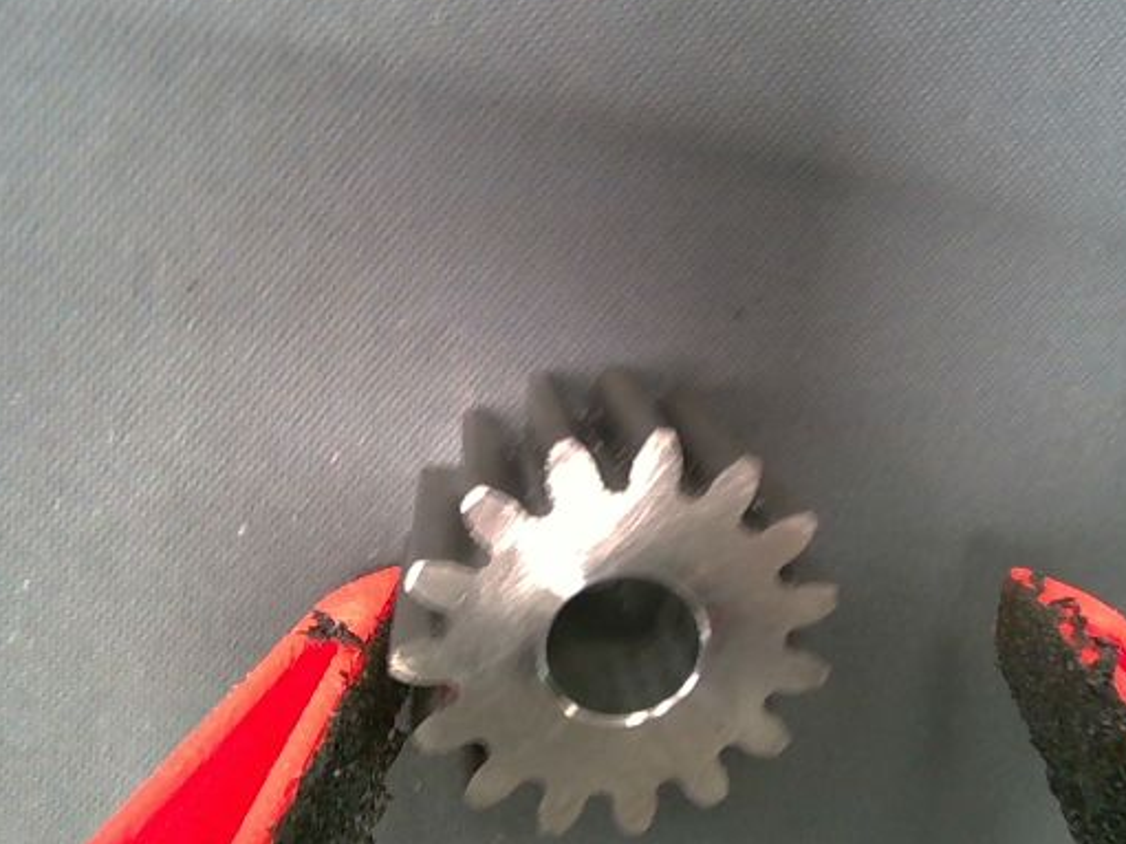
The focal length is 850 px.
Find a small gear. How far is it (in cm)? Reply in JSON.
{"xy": [675, 556], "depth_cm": 7.6}
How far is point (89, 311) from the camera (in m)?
0.087
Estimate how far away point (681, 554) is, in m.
0.076
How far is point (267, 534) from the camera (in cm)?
9.6
